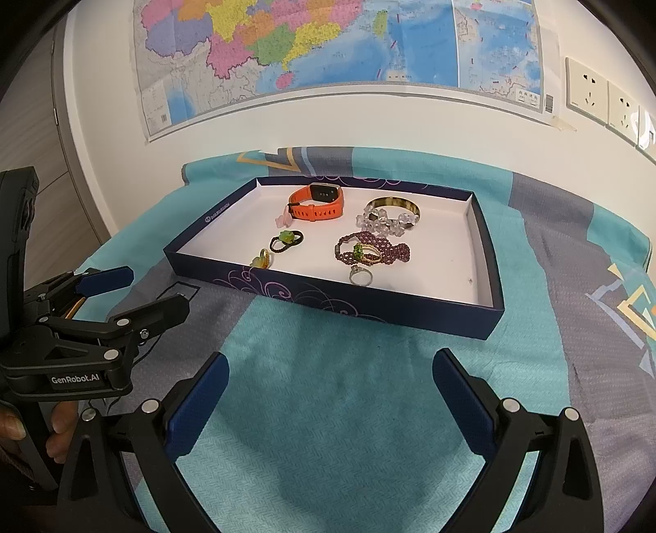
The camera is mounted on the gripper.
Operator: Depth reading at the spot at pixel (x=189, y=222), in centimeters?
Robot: about 32.6 cm
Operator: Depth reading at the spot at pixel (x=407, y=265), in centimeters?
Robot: about 20.7 cm
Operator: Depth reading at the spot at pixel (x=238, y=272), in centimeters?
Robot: about 18.7 cm
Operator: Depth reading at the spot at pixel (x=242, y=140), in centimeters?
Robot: about 42.8 cm
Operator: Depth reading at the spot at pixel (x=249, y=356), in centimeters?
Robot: about 16.0 cm
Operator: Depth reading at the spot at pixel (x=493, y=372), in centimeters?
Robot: about 12.8 cm
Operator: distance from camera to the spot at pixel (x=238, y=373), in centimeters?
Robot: about 15.1 cm
